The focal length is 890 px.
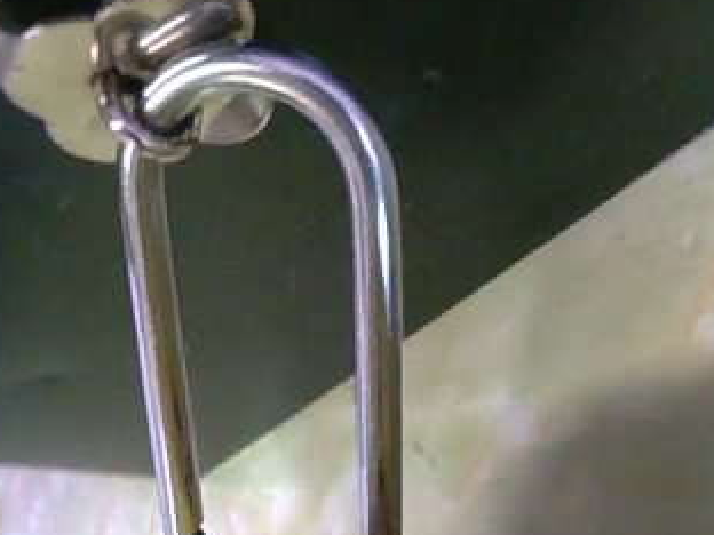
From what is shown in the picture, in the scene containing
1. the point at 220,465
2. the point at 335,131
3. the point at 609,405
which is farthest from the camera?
the point at 220,465

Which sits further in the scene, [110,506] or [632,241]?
[110,506]

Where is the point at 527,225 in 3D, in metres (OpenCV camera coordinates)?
(0.021, -0.005, 0.109)

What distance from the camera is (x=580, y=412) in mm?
103

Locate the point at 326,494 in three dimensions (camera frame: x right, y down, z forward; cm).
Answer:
(-0.5, 3.7, 14.4)

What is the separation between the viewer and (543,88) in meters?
0.087

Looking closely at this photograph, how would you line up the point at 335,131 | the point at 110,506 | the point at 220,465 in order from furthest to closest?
1. the point at 110,506
2. the point at 220,465
3. the point at 335,131

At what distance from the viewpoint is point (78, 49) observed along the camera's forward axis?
7.1 centimetres

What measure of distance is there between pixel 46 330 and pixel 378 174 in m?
0.066

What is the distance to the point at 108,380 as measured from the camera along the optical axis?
0.446ft

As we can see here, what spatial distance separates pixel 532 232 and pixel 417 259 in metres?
0.015

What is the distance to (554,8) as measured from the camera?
78 millimetres

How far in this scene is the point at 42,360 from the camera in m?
0.128

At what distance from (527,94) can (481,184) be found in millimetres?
15

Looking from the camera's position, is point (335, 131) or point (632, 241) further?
point (632, 241)

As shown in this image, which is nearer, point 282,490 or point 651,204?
point 651,204

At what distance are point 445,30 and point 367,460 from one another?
40 millimetres

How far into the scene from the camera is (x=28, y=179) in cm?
9.1

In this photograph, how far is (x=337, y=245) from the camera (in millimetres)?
107

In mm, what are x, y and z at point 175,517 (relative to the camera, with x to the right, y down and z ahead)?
(-19, 26, 93)

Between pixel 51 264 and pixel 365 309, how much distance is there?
0.150ft

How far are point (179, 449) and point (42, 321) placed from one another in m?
0.038

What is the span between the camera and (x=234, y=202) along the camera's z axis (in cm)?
9.6
